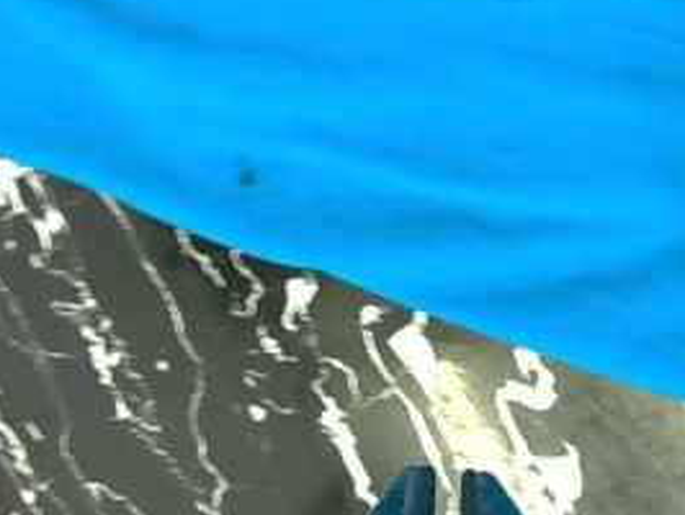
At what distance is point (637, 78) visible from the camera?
0.842 feet

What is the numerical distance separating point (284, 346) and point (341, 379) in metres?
0.026

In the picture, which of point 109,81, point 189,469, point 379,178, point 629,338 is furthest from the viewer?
point 189,469

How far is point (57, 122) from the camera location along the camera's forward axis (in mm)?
393

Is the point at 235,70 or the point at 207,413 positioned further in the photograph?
the point at 207,413

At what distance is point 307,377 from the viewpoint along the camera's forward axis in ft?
1.178

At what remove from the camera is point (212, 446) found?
1.308 feet

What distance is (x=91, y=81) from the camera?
1.238 feet

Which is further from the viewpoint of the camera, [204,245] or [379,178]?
[204,245]

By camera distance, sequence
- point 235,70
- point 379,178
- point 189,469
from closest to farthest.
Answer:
point 379,178 < point 235,70 < point 189,469

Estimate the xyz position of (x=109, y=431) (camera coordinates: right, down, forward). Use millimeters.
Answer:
(-98, 75, 437)

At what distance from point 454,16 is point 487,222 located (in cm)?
5.8

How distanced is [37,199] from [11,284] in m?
0.048

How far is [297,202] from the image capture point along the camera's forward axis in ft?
1.083

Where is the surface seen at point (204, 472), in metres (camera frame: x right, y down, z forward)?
(-0.055, 0.086, 0.406)

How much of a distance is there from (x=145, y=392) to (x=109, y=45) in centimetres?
13.6

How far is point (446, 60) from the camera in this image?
28.9cm

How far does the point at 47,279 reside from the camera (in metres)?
0.434

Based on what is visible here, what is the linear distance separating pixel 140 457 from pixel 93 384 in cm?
3.6

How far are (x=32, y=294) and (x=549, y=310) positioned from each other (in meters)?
0.247

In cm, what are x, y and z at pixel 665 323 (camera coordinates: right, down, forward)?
(8.7, 1.8, 26.5)

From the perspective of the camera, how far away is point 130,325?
410 mm

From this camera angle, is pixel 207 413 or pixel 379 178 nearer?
pixel 379 178
